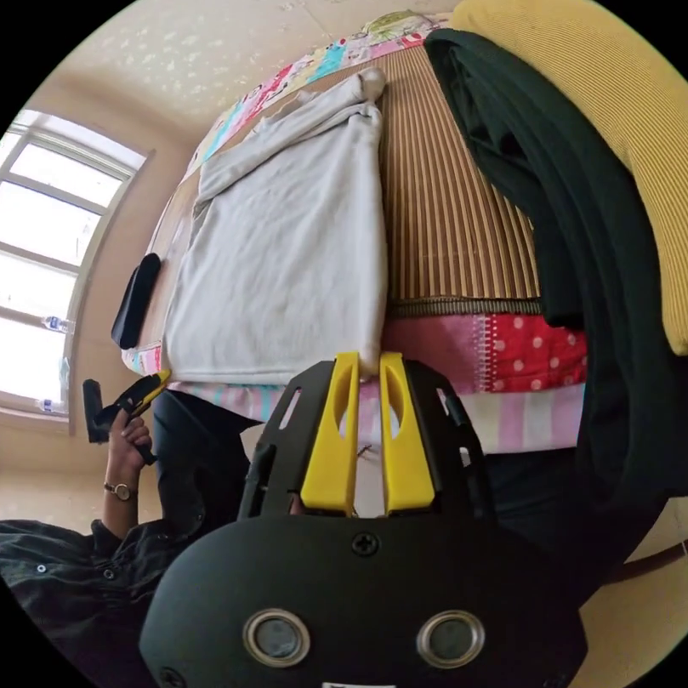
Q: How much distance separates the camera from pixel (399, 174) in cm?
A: Maybe 27 centimeters.
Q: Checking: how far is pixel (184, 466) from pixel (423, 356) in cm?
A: That's roughly 56 centimeters.
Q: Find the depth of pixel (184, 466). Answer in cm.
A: Depth: 43 centimeters.
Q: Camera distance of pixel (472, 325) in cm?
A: Roughly 20 centimeters.
